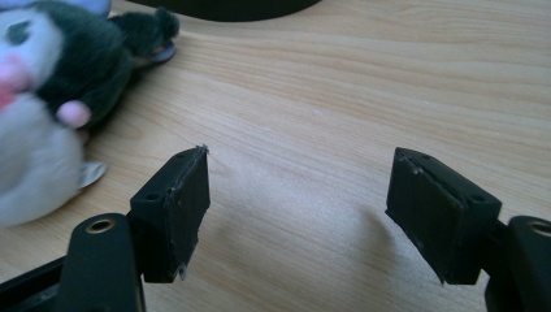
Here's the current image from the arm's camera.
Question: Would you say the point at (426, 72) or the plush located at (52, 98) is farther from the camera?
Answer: point at (426, 72)

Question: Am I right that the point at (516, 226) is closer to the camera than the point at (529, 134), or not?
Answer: yes

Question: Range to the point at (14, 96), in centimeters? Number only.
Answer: 9.4

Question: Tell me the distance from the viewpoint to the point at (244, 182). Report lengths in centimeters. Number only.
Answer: 11.9

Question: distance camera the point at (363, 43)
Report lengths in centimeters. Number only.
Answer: 16.7

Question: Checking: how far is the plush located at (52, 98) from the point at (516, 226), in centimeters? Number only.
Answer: 14.8

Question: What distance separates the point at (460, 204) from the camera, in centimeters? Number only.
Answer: 6.6

